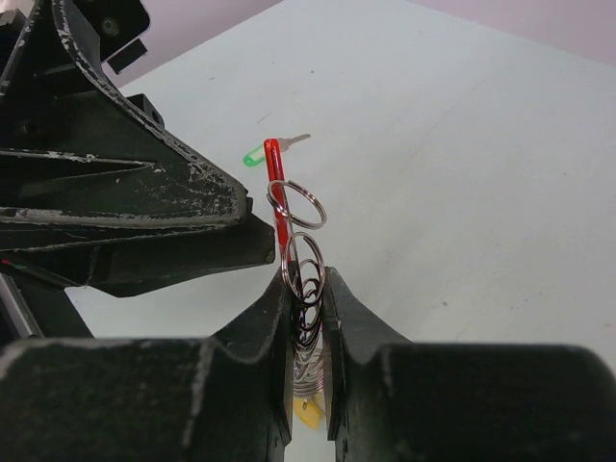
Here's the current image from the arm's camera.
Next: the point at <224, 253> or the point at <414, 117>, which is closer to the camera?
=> the point at <224, 253>
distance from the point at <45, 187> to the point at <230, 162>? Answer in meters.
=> approx. 0.366 m
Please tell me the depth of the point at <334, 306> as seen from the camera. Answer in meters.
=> approx. 0.102 m
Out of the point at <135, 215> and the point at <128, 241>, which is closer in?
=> the point at <135, 215>
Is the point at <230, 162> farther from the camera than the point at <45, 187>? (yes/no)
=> yes
